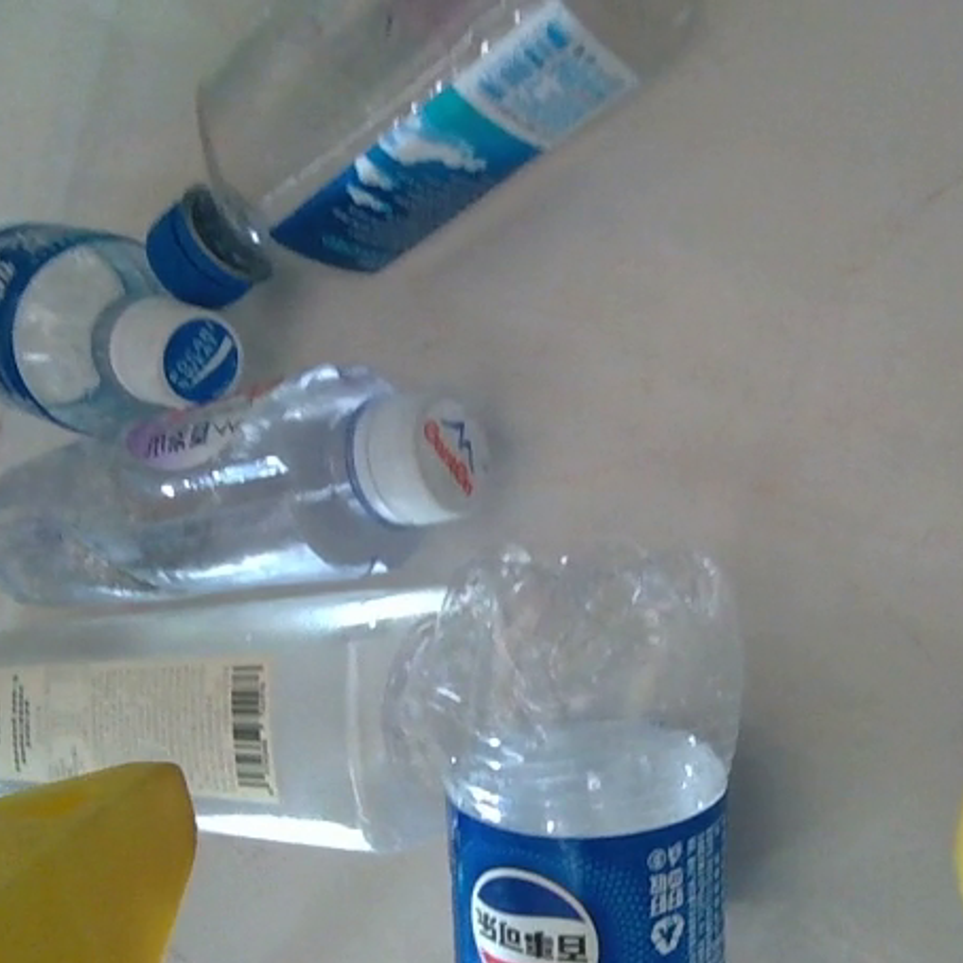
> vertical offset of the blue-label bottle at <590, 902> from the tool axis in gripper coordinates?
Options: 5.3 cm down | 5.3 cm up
5.3 cm down
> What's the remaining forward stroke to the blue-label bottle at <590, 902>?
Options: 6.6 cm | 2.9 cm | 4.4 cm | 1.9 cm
2.9 cm
